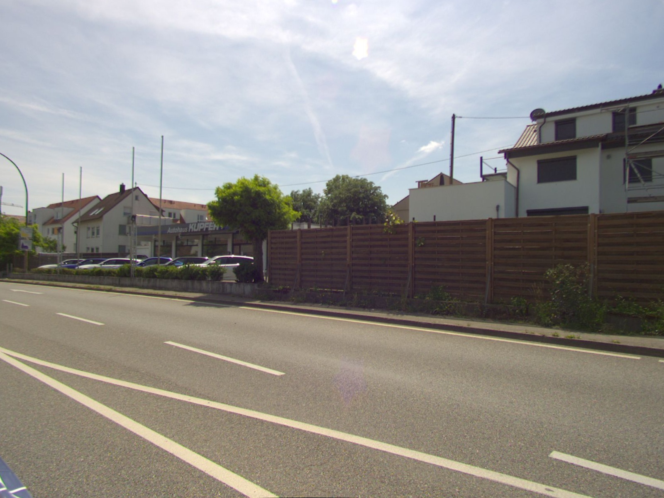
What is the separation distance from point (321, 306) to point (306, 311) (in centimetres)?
99

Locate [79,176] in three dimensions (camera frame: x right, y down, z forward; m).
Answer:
(-16.27, -4.52, 25.92)

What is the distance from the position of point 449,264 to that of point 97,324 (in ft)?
26.9

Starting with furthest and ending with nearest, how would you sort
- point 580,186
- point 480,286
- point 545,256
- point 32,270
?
point 32,270
point 580,186
point 480,286
point 545,256

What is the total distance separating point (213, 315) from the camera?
1059cm

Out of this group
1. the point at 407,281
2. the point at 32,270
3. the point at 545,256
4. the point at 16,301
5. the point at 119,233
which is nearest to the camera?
the point at 545,256

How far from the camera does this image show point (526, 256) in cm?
878

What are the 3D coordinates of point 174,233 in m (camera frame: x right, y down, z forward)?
(-13.45, -1.28, 34.80)

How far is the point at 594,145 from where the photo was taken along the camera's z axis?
1988cm

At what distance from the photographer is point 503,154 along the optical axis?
2179 cm

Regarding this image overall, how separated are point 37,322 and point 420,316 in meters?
8.96

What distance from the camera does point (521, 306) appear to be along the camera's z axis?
8551mm

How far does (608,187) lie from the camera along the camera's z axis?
856 inches

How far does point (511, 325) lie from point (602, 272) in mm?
1940

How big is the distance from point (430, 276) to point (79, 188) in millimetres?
24876

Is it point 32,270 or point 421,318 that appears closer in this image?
point 421,318

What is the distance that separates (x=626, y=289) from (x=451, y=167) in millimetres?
22206

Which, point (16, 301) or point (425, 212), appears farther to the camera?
point (425, 212)

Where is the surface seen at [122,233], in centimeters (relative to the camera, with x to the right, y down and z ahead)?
(-2942, -219, 5674)

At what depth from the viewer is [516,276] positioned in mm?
8867

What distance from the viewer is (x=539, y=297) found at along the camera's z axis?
8606 millimetres

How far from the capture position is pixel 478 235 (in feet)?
30.8
